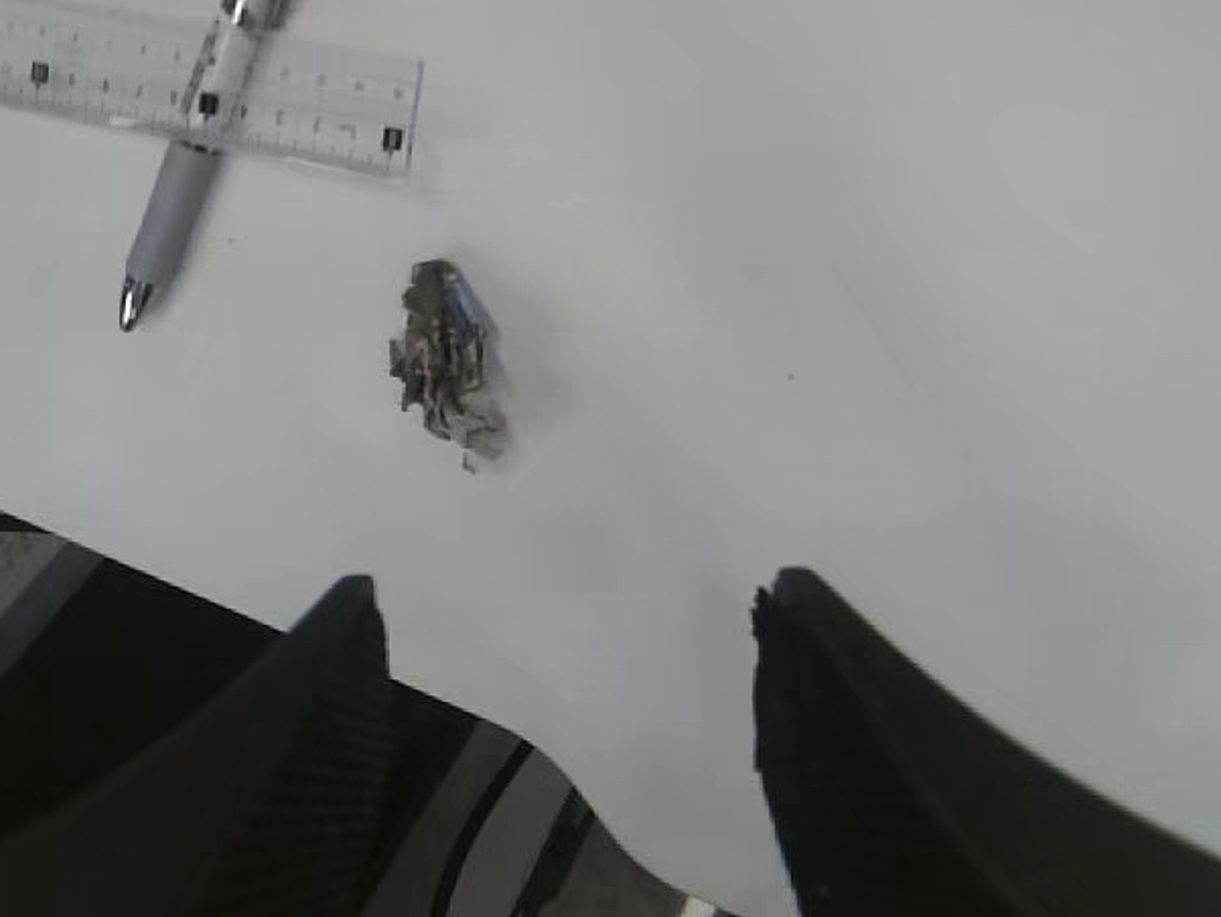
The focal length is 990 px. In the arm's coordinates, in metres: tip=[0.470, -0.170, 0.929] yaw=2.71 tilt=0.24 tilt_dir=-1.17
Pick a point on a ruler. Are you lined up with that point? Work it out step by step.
Ruler: at (321, 104)
Spot straight below the gripper: (653, 346)
Error right in the image ~ -0.082 m
Error up in the image ~ 0.059 m
Image right, in the arm's axes = (cos(yaw), sin(yaw)) = (cos(2.71), sin(2.71)) = (-0.908, 0.418)
Image up, in the arm's axes = (-sin(yaw), cos(yaw)) = (-0.418, -0.908)
Move = error right * image right + error up * image up = -0.082 * (-0.908, 0.418) + 0.059 * (-0.418, -0.908) = (0.050, -0.088) m
Goal = tip + move = (0.470, -0.170) + (0.050, -0.088) = (0.520, -0.258) m
Distance to move = sqrt(0.050**2 + (-0.088)**2) = 0.101 m
Lined up (within 0.02 m)? 0.101 >= 0.02, so no
